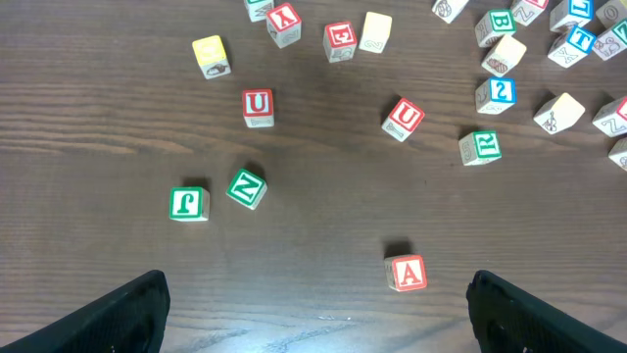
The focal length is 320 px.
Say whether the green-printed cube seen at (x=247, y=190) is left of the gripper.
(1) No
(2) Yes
(2)
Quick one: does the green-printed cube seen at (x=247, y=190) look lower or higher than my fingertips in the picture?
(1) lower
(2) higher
(2)
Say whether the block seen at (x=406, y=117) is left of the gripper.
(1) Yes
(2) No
(2)
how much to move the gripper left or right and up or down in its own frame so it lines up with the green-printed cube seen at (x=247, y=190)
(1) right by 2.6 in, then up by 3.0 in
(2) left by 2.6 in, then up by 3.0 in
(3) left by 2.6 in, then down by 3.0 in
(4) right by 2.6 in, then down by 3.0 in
(3)
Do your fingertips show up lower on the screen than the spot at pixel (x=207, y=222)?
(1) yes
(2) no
(1)
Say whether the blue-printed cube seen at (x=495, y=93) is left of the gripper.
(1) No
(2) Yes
(1)
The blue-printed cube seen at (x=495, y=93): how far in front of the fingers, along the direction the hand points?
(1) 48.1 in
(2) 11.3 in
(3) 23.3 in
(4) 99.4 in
(2)
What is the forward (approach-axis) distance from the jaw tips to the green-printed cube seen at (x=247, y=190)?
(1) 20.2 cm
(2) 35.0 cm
(1)
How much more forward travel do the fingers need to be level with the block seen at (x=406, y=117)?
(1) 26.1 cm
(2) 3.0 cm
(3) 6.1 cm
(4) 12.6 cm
(1)
